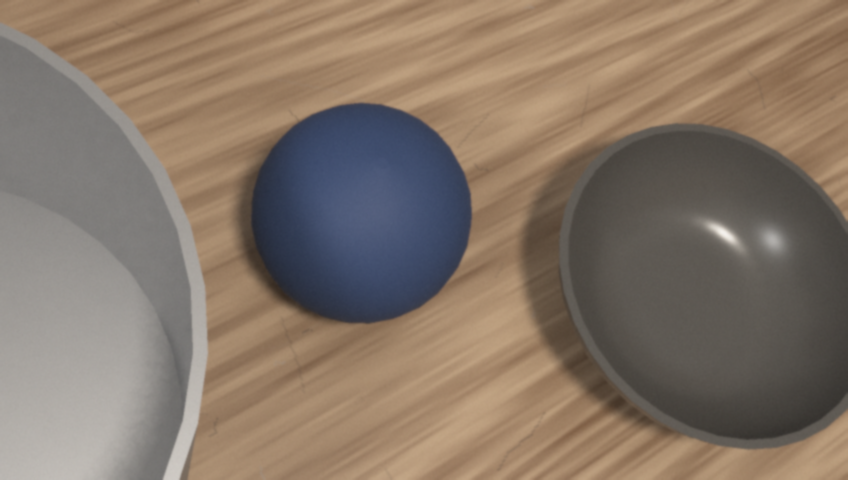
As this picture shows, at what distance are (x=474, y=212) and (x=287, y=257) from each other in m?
0.092

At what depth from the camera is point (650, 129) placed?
0.326 m

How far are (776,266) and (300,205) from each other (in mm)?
183

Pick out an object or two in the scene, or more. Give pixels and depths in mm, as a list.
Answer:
- bowl [710, 285]: 341 mm

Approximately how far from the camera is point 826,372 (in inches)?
12.49

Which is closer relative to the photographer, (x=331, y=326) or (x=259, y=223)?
(x=259, y=223)

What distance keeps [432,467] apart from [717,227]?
0.458 ft

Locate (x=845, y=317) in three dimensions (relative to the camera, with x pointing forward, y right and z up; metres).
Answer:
(0.324, 0.144, -0.027)

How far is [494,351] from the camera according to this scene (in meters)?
0.317

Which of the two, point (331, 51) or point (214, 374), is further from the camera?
point (331, 51)

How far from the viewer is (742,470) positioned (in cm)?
32.0

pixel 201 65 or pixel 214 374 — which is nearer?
pixel 214 374

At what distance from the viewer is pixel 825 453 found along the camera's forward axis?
1.082 ft

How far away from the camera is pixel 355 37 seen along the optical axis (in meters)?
0.353

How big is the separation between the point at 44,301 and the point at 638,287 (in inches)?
7.72

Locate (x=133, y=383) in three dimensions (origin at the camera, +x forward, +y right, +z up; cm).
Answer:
(28.2, -8.7, -4.3)

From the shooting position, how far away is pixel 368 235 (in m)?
0.256

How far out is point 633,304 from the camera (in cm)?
33.1
